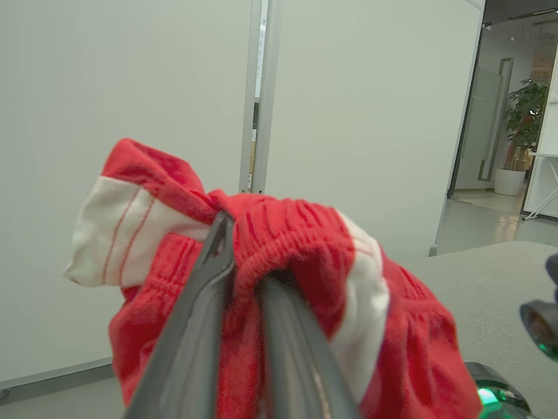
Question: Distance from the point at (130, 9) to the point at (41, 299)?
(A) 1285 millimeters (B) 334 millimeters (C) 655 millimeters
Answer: (C) 655 millimeters

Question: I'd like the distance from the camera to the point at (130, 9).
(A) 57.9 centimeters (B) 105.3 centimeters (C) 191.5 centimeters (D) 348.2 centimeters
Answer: (A) 57.9 centimeters

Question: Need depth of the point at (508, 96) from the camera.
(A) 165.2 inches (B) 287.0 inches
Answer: (A) 165.2 inches

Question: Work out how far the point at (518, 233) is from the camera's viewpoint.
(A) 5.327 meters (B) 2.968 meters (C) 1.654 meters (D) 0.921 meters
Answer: (B) 2.968 meters

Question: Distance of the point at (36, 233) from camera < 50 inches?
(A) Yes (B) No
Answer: (A) Yes

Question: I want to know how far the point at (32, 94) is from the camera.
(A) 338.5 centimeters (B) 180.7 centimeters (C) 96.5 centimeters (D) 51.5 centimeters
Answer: (D) 51.5 centimeters

